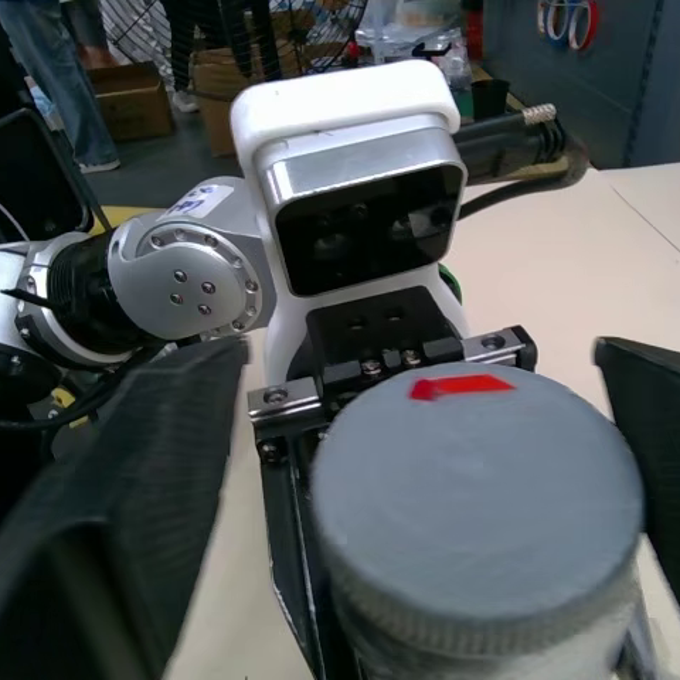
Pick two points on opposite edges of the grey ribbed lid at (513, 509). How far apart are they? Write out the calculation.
True size ≈ 4.2 cm
Endpoints: (315, 509), (642, 509)
Size in pixels = 642 − 315 = 327 px
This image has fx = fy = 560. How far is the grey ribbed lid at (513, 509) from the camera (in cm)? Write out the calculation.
Depth = focal length × true size / size in pixels = 560 × 4.2 / 327 = 7.2 cm
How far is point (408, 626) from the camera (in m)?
0.06
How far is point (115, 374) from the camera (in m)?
0.28
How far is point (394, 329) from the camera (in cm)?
13.3
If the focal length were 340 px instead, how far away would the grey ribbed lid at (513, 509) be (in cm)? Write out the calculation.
Depth = focal length × true size / size in pixels = 340 × 4.2 / 327 = 4.4 cm
